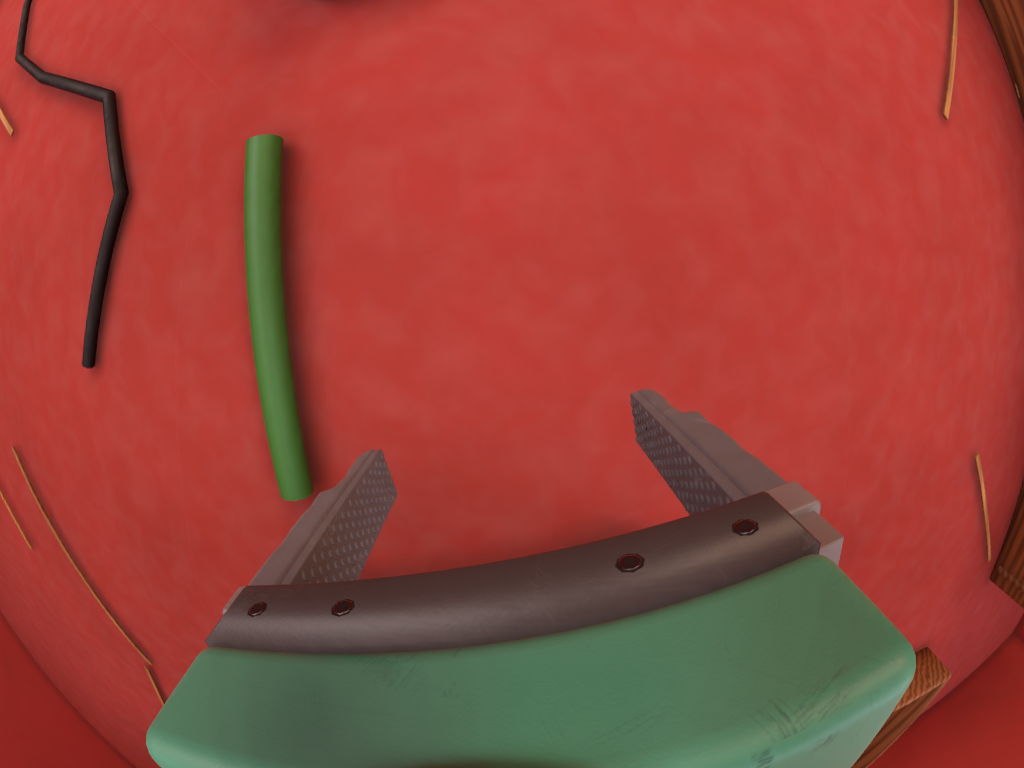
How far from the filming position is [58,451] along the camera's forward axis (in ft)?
1.310

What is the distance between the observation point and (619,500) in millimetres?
407

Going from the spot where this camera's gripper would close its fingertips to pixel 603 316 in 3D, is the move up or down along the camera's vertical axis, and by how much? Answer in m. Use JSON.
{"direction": "up", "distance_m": 0.086}

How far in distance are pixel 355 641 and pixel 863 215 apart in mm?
540

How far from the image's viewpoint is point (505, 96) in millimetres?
312

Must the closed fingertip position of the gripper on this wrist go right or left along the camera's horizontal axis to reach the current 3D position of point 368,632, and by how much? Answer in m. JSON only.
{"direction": "left", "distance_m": 0.022}

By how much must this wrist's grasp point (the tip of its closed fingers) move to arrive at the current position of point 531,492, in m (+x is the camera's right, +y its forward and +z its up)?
(0.020, 0.220, -0.077)

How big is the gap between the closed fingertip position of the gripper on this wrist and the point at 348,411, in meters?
0.250

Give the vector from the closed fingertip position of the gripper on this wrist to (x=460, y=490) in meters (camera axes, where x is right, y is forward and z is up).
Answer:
(-0.048, 0.219, -0.075)

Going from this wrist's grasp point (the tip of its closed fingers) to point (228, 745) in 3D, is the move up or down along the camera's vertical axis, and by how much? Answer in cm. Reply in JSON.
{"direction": "down", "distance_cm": 2.2}

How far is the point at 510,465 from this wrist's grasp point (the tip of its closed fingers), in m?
0.218

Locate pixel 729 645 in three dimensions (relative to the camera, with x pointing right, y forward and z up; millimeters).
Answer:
(26, 41, -32)

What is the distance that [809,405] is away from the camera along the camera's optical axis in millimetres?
384

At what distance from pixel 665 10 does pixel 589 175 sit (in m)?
0.206

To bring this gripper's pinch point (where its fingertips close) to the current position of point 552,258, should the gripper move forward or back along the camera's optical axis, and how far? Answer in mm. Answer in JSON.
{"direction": "forward", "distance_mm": 165}

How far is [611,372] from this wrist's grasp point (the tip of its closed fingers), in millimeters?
214

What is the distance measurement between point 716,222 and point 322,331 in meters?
0.371

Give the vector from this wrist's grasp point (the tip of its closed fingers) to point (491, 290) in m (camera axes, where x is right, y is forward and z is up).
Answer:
(-0.016, 0.172, 0.106)

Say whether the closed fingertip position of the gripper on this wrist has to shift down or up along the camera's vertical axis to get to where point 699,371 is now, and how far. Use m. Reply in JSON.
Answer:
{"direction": "up", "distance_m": 0.039}

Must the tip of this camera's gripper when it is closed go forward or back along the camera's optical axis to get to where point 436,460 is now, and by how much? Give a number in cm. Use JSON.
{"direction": "forward", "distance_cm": 21.1}
